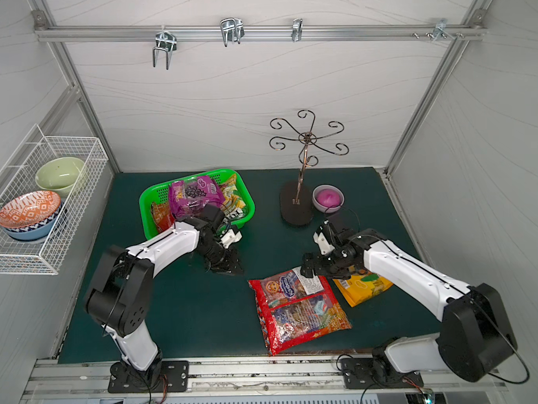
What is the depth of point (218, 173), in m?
1.116
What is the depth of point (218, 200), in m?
1.028
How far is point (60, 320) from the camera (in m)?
0.888
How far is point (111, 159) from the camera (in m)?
1.186
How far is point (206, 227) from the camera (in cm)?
68.1
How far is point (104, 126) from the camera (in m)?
1.097
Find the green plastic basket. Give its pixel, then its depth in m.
(162, 194), 1.079 m
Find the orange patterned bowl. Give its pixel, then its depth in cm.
(30, 207), 65.1 cm
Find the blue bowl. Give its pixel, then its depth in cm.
(41, 231), 57.9 cm
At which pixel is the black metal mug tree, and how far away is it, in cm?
(297, 202), 110.9 cm
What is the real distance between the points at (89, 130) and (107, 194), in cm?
26.3
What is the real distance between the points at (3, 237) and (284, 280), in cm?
72.0
